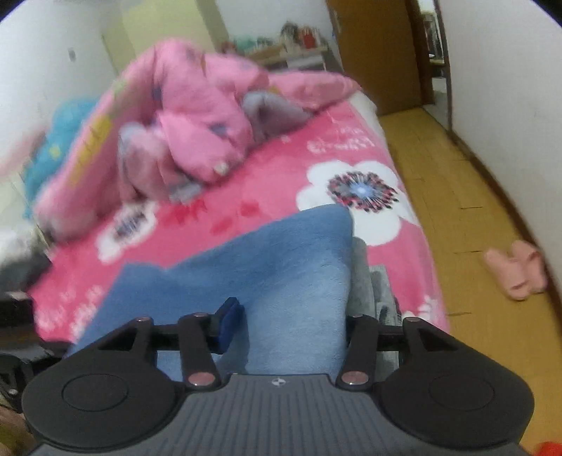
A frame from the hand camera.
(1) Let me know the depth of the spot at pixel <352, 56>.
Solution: Approx. 1.64 m
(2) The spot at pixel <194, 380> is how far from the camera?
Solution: Approx. 0.06 m
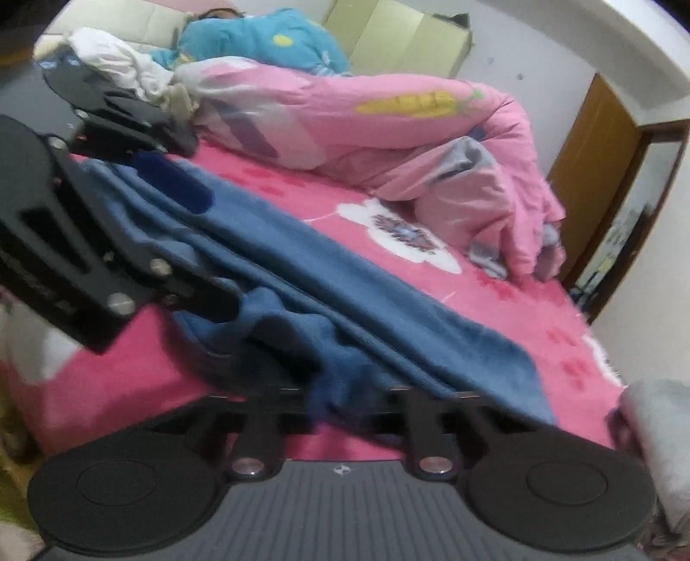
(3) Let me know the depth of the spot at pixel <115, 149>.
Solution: Approx. 0.12 m
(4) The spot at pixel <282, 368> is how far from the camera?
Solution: Approx. 0.15 m
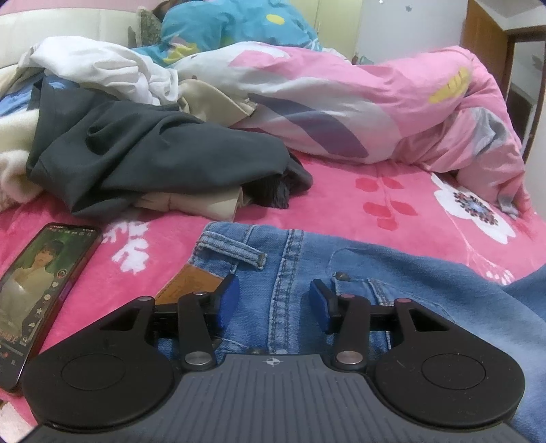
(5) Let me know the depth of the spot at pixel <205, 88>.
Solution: Approx. 0.44 m
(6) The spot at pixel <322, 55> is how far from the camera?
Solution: Approx. 0.40 m
